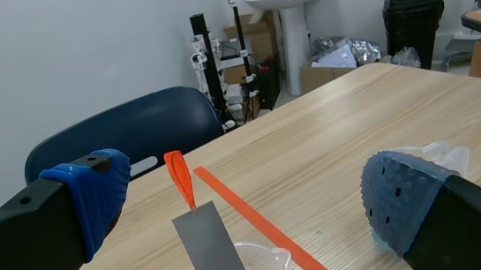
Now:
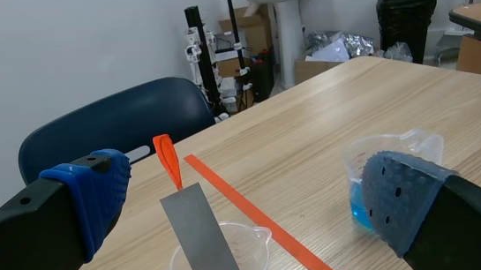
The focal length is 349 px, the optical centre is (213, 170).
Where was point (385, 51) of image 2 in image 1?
[392, 56]
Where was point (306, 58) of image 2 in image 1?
[312, 64]
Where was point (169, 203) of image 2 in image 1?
[182, 223]
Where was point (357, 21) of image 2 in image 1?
[364, 27]
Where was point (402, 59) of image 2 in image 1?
[411, 64]
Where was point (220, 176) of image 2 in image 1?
[231, 189]
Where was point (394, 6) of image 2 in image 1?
[400, 11]
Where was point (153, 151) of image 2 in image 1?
[161, 163]
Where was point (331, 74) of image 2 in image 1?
[342, 82]
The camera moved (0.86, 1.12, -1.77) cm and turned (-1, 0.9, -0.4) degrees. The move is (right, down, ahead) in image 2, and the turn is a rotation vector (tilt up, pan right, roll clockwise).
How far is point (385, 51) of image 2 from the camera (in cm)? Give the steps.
In image 1: (392, 56)
Lens distortion: small
Corrected for the turn = (392, 56) rotated by (1, -0.9, 0.4) degrees = (387, 51)
Shift in x = 387 − 385 = 2 px, too small to triangulate
Estimated depth ≈ 224.8 cm
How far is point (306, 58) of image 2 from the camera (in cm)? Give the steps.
In image 1: (312, 64)
Lens distortion: small
Corrected for the turn = (312, 64) rotated by (1, -0.9, 0.4) degrees = (307, 58)
Shift in x = 307 − 306 = 1 px, too small to triangulate
Estimated depth ≈ 233.0 cm
